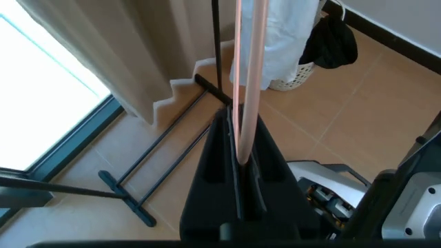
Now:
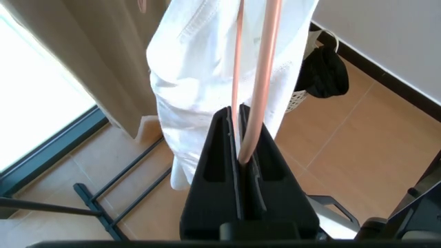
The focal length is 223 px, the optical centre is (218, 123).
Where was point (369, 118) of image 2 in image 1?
[381, 86]
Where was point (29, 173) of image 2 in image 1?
[57, 164]
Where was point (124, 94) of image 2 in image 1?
[136, 82]
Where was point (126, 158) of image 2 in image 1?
[143, 144]
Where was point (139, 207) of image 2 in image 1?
[161, 188]
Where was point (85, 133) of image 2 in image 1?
[102, 124]
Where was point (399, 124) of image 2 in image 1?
[412, 89]
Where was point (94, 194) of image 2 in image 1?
[117, 179]
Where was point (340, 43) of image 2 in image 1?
[347, 10]
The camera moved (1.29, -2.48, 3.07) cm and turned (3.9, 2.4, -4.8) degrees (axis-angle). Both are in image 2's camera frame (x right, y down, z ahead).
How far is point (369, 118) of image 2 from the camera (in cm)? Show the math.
Match in image 1: (381, 86)
Lens distortion: small
Without the rotation = (381, 86) rotated by (-3.9, -2.4, 4.8) degrees = (368, 115)
Parallax in y = 115 − 118 = -3 px, too small to triangulate
Depth by eye ≈ 137.7 cm
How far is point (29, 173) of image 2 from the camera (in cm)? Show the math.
Match in image 1: (57, 164)
Lens distortion: small
Without the rotation = (57, 164) rotated by (-3.9, -2.4, 4.8) degrees = (36, 167)
Parallax in x = 36 − 29 = 7 px, too small to triangulate
Depth by eye ≈ 113.1 cm
